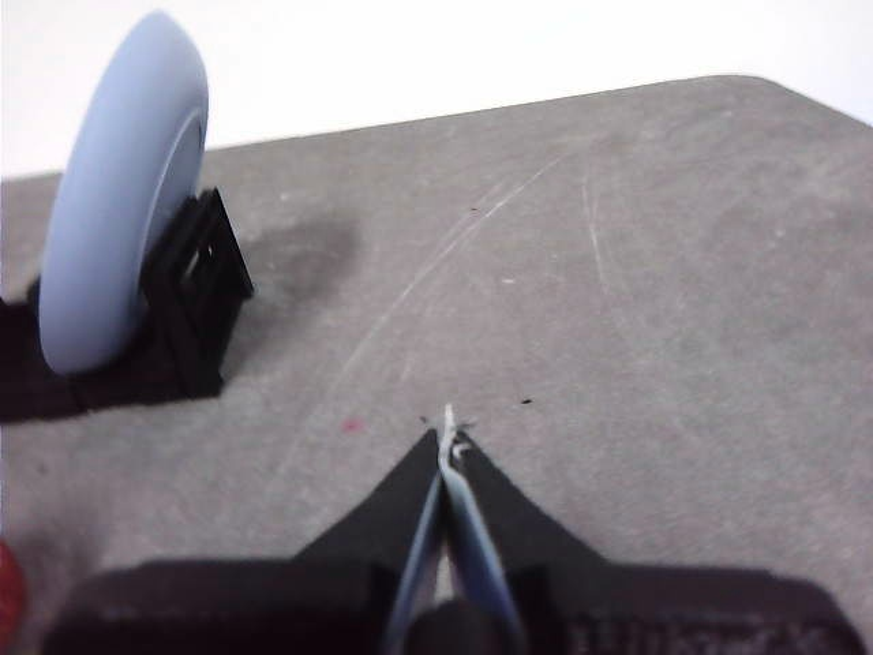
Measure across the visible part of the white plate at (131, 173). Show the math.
Real size ≈ 18.0 cm
Opposite edges: (58, 371), (184, 33)
Size in pixels = √((184 - 58)² + (371 - 33)²) = 361 px
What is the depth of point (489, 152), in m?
0.61
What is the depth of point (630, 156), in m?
0.56
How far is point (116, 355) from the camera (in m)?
0.32
